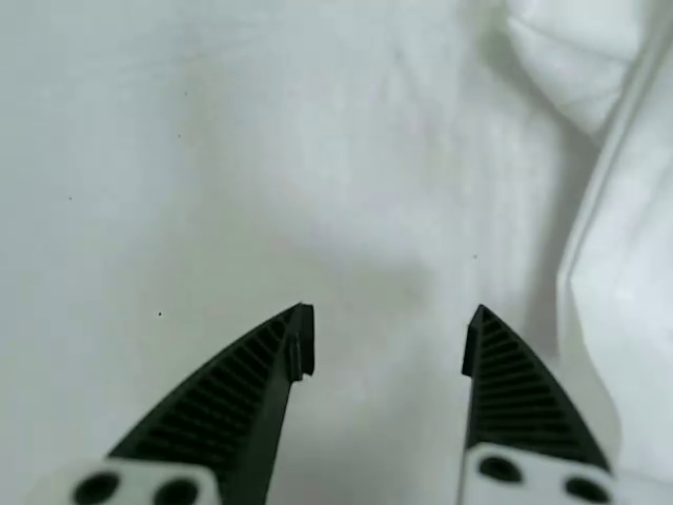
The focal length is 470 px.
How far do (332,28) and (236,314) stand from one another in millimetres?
107

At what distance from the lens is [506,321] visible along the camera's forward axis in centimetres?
14.3

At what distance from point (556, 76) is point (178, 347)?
0.166 meters

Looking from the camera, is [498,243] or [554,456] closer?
[554,456]

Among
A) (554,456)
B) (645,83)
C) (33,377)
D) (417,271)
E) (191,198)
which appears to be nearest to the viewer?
(554,456)

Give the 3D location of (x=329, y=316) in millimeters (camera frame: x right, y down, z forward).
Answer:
(-2, 23, 167)

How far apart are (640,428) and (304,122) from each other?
138 millimetres

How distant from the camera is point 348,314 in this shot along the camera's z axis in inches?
6.44

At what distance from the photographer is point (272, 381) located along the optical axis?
10.4 centimetres

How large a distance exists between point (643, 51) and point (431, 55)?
2.20 inches

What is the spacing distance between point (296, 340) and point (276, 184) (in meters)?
0.071

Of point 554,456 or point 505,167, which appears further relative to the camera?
point 505,167

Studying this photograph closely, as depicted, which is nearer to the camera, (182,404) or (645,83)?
(182,404)

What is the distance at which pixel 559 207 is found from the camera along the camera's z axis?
0.135 meters

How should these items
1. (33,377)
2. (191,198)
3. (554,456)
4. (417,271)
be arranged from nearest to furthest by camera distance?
(554,456) < (417,271) < (191,198) < (33,377)

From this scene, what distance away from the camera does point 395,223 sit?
0.507 ft

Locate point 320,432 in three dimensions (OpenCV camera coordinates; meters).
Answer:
(-0.006, 0.065, 0.172)

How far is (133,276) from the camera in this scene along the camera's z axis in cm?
20.1

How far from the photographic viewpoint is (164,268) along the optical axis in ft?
0.638

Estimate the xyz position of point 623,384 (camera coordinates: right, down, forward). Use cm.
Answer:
(8.0, 3.7, 13.2)

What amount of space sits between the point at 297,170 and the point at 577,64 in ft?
0.298

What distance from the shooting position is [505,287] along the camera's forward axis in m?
0.143

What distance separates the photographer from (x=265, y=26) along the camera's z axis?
0.167 metres
